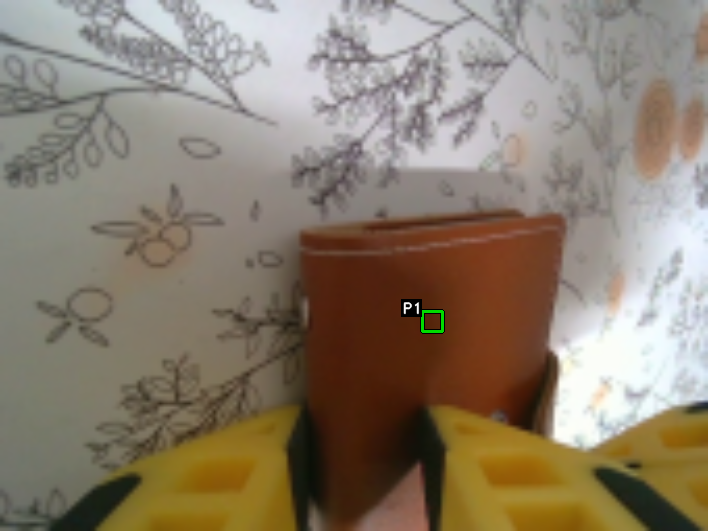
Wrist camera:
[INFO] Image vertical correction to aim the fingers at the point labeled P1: Up.
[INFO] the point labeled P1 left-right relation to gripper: Right.
